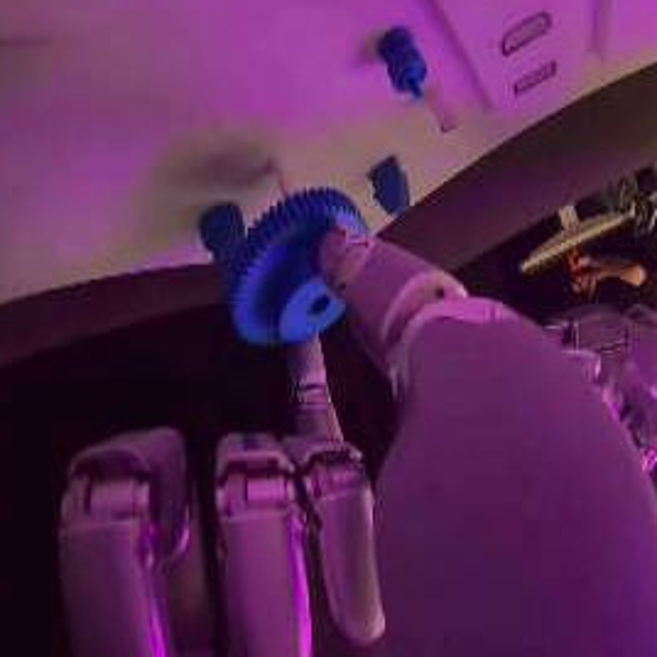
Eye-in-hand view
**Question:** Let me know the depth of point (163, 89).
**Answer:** That's 3.5 inches.

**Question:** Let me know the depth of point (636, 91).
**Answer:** Point (636, 91) sits about 6.5 inches away.

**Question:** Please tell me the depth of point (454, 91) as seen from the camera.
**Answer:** It's 5.7 inches away.

